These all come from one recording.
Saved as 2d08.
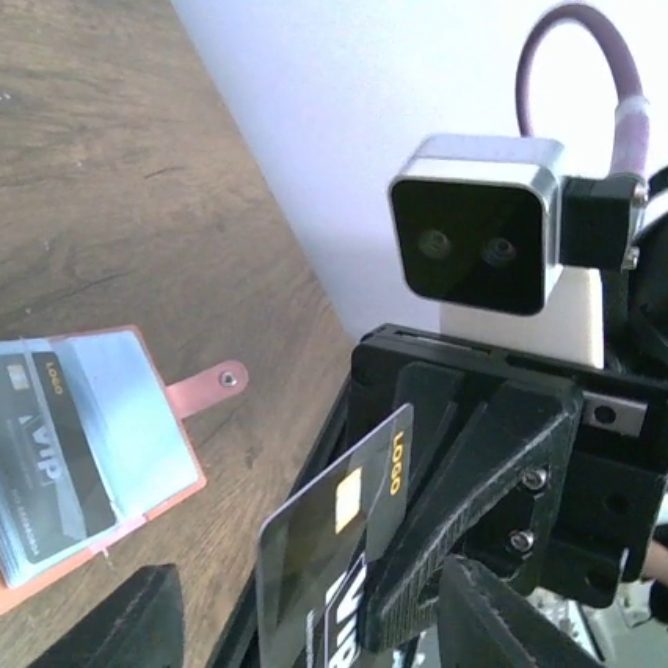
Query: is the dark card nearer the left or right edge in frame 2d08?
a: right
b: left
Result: b
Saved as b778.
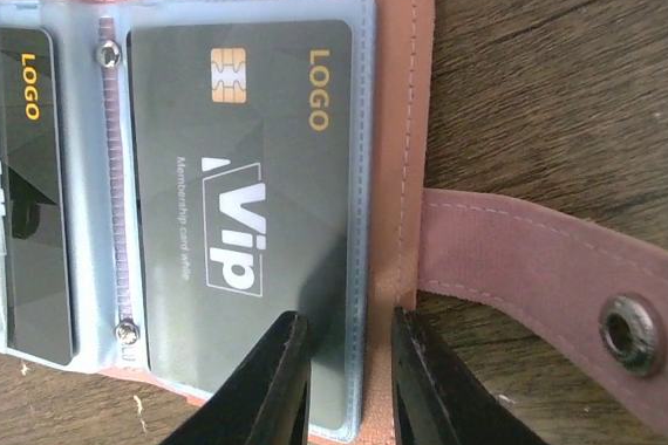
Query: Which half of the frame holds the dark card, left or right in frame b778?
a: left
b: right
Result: a
